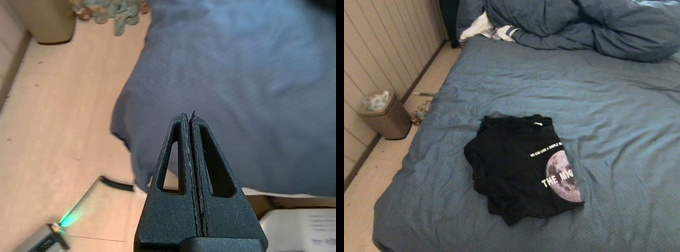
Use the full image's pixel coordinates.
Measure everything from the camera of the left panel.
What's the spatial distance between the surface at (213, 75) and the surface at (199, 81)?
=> approx. 2.2 cm
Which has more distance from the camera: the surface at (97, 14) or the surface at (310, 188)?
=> the surface at (97, 14)
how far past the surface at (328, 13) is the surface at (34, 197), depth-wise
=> approx. 52.9 cm
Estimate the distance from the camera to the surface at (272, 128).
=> approx. 35.5 cm
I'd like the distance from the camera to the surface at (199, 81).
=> approx. 35.4 cm
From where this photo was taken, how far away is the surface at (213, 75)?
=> approx. 35.5 cm
